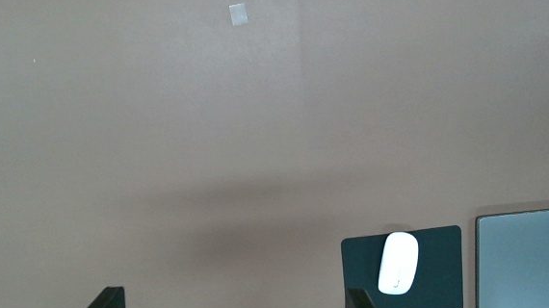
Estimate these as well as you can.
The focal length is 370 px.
How long is the mouse at [399, 264] in actual size (millimetres)? 112 millimetres
What's the depth to the laptop at [522, 267] (millimetres)? 641 millimetres
Ignore everything else; how wide is the mouse at [399, 264] (millimetres)? 60 millimetres
